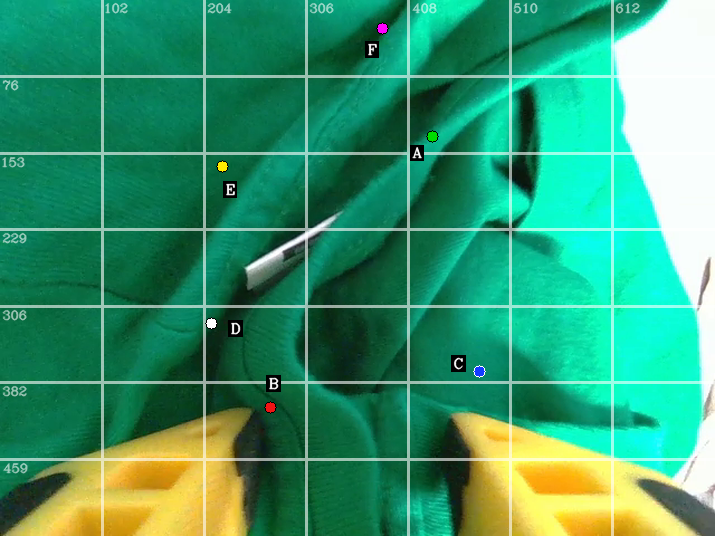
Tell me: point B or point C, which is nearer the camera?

point B

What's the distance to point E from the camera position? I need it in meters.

about 0.081 meters

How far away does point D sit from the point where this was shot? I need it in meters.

about 0.084 meters

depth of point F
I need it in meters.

about 0.086 meters

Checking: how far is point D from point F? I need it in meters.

about 0.067 meters

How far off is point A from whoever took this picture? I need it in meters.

about 0.092 meters

